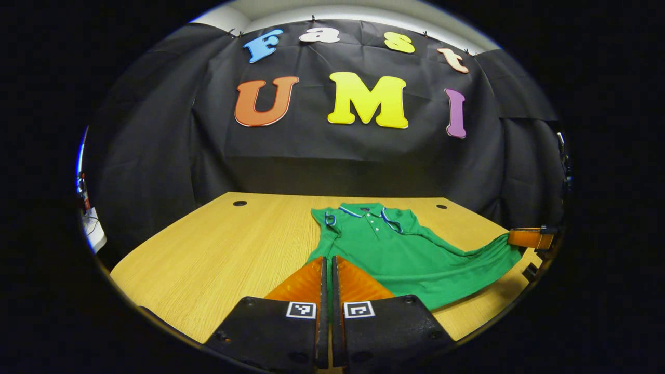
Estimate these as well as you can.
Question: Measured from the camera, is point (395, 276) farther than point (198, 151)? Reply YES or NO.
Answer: NO

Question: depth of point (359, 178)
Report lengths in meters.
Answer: 0.660 metres

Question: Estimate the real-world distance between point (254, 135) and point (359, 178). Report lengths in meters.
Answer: 0.480 metres

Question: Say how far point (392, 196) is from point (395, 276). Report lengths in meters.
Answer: 0.509 metres

